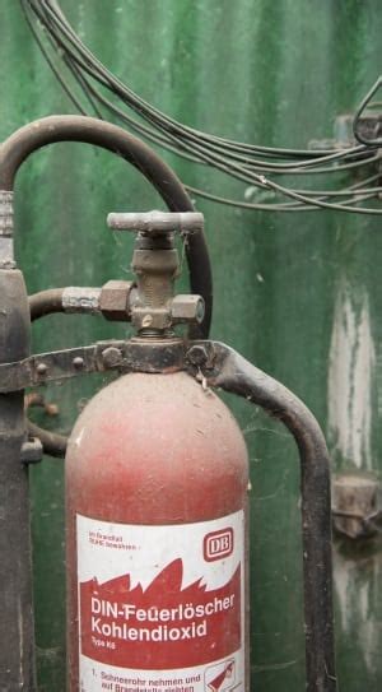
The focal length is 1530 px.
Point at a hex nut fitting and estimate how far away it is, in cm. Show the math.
Pixel: (116, 300)
Opposite edges: (113, 320), (117, 281)
Size in the image = sqrt((117 - 113)^2 + (320 - 281)^2) = 39 px
Real size: about 3.2 cm
Depth = focal length * real size / size in the image = 1530 * 3.2 / 39 = 125.5 cm
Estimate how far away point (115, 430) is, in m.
1.197
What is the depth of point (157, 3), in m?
1.436
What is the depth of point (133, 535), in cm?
117.8
